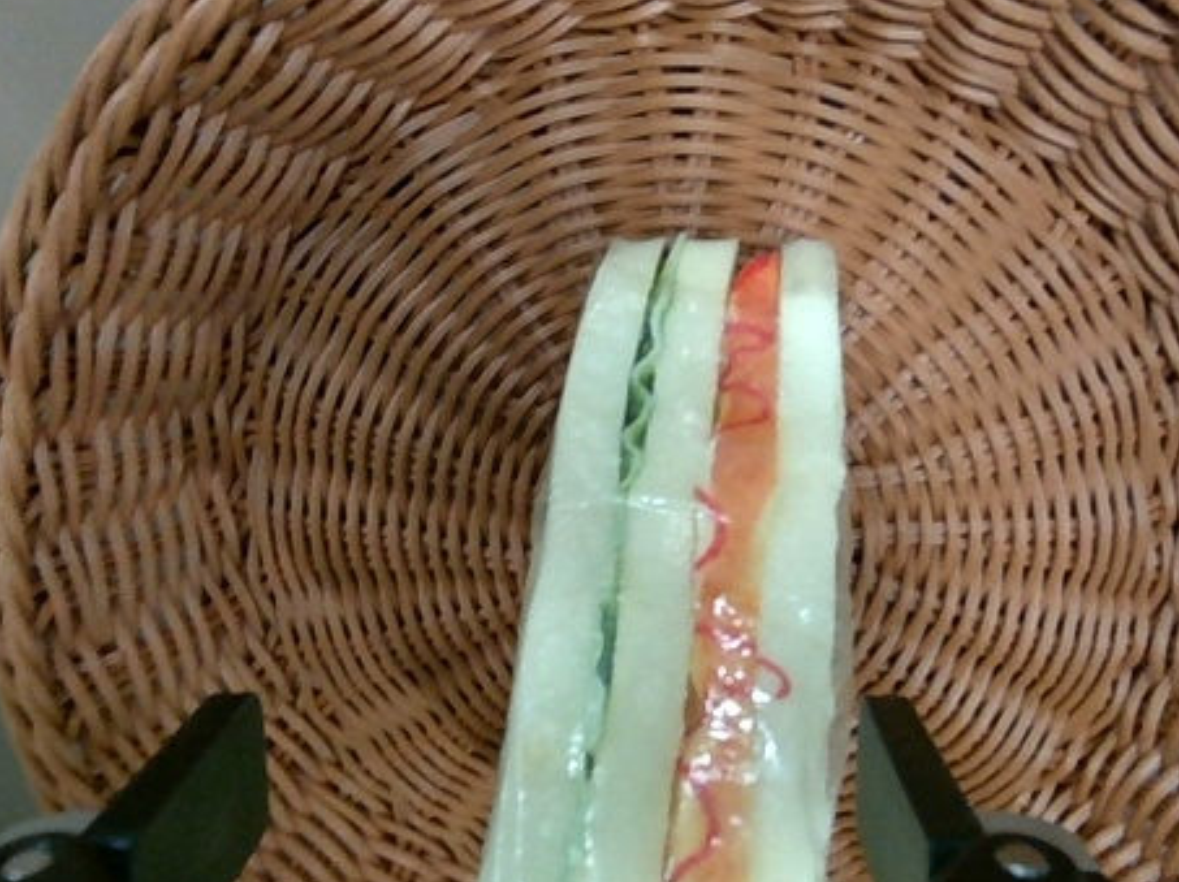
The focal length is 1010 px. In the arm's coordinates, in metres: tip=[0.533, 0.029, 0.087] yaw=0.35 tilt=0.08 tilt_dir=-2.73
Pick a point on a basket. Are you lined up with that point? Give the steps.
Basket: pixel (326, 271)
Where the gripper would land: (569, 711)
Error right in the picture ≈ -0.066 m
Error up in the picture ≈ 0.067 m
Picture right, in the arm's axes = (cos(yaw), sin(yaw)) = (cos(0.35), sin(0.35)) = (0.939, 0.343)
Picture up, in the arm's axes = (-sin(yaw), cos(yaw)) = (-0.343, 0.939)
Move = error right × picture right + error up × picture up = -0.066 × (0.939, 0.343) + 0.067 × (-0.343, 0.939) = (-0.085, 0.040) m
New position = tip + move = (0.533, 0.029) + (-0.085, 0.040) = (0.448, 0.069) m
Distance to move = √((-0.085)² + 0.040²) = 0.094 m
Lined up (within 0.02 m)? 0.094 ≥ 0.02, so no
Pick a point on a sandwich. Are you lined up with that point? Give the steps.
Sandwich: pixel (691, 607)
Where the gripper would land: (569, 711)
Error right in the picture ≈ 0.020 m
Error up in the picture ≈ 0.017 m
Picture right, in the arm's axes = (cos(yaw), sin(yaw)) = (cos(0.35), sin(0.35)) = (0.939, 0.343)
Picture up, in the arm's axes = (-sin(yaw), cos(yaw)) = (-0.343, 0.939)
Move = error right × picture right + error up × picture up = 0.020 × (0.939, 0.343) + 0.017 × (-0.343, 0.939) = (0.013, 0.023) m
New position = tip + move = (0.533, 0.029) + (0.013, 0.023) = (0.546, 0.052) m
Distance to move = √(0.013² + 0.023²) = 0.026 m
Lined up (within 0.02 m)? 0.026 ≥ 0.02, so no
